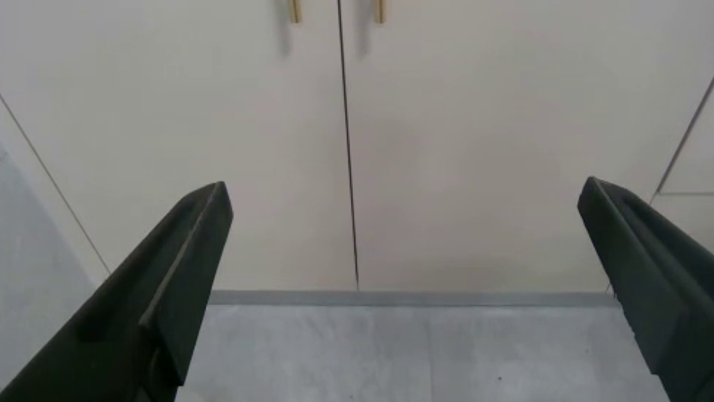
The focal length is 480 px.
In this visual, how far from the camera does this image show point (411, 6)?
0.46m

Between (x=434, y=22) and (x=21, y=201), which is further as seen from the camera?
(x=21, y=201)

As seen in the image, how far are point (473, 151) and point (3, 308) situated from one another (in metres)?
0.65

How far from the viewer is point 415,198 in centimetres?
63.2

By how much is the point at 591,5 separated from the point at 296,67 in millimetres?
303

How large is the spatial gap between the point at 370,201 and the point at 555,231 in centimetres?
27.1

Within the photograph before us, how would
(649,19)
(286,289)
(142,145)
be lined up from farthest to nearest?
(286,289), (142,145), (649,19)

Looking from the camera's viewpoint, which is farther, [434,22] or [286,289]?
[286,289]

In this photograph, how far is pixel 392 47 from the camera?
1.617ft

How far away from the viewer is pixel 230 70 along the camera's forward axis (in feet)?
1.71

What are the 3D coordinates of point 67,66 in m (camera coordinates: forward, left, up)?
(0.531, 0.320, 0.149)

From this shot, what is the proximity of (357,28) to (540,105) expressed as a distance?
223 millimetres

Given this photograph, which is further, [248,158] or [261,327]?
[261,327]

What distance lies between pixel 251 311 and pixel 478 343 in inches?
16.76

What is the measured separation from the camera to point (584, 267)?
28.12 inches

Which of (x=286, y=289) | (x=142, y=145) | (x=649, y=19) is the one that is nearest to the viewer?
(x=649, y=19)

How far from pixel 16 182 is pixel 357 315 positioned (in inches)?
22.44

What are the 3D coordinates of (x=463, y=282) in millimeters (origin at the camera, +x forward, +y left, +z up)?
(752, -173, -132)

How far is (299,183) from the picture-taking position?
0.62 metres

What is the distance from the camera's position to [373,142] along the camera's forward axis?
1.887ft

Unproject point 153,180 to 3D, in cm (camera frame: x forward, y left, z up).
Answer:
(63.6, 27.2, 2.7)

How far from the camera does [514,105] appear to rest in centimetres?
53.1

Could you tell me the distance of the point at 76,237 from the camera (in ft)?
2.38
